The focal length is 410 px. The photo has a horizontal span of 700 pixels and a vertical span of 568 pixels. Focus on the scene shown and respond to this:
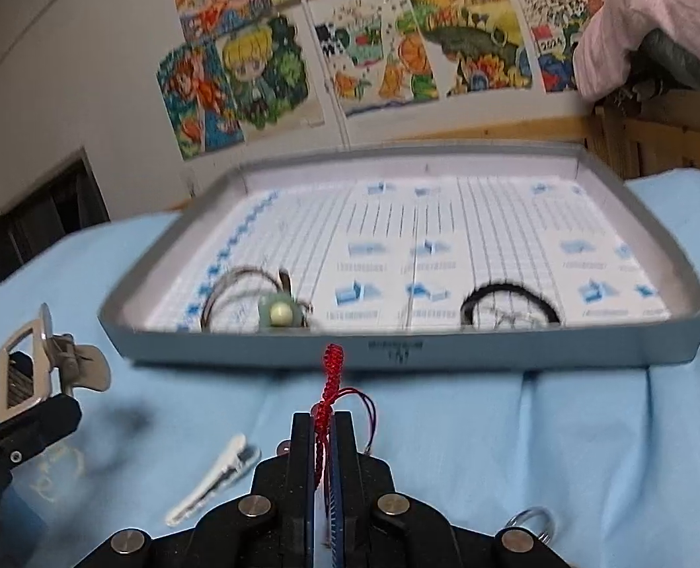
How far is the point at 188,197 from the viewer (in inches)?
50.12

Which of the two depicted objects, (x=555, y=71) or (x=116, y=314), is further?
(x=555, y=71)

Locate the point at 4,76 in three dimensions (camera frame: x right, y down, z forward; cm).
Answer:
(-158.2, -105.6, 120.6)

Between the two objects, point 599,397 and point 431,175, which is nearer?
point 599,397

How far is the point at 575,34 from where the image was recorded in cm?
77.2

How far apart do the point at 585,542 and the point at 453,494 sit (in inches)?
2.08

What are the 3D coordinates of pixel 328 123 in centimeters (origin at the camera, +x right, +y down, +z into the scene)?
(-5.3, -44.3, 105.8)

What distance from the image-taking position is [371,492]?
81 millimetres

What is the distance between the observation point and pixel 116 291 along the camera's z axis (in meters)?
0.239

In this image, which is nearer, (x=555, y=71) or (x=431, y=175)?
(x=431, y=175)

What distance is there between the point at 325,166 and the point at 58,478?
0.346 meters

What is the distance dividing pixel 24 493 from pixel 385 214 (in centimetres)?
31.7

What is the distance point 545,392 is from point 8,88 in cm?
221.9

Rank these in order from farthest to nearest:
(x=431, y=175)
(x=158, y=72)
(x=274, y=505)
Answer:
1. (x=158, y=72)
2. (x=431, y=175)
3. (x=274, y=505)

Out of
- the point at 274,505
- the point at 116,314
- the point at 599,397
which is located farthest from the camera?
the point at 116,314

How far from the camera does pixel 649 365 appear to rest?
15.7 cm

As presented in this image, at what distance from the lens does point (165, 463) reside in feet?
0.567

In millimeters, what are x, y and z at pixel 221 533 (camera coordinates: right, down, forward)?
(-23, 45, 61)

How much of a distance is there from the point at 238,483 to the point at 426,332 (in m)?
0.105

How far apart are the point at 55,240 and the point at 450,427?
6.875ft

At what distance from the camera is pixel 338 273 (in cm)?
26.1

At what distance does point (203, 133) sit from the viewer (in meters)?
1.156

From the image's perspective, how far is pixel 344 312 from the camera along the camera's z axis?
0.230m
